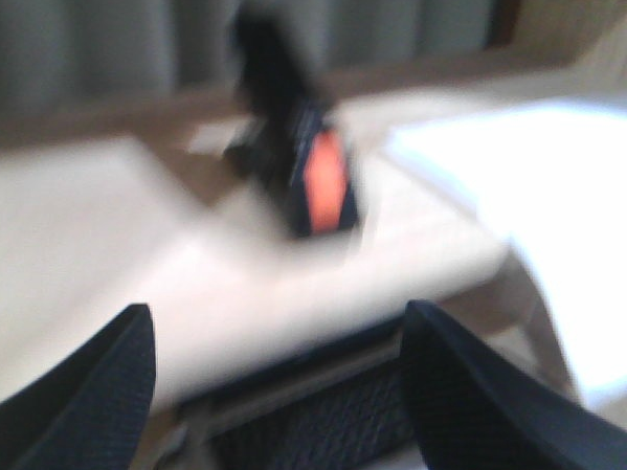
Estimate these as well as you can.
Operator: sideways + vertical offset from gripper axis to the black stapler
Robot: right: 8 mm and up: 2 mm
Operator: Robot self-check: advance 100 mm in gripper direction; still short of the black stapler? (Y/N)
Robot: Y
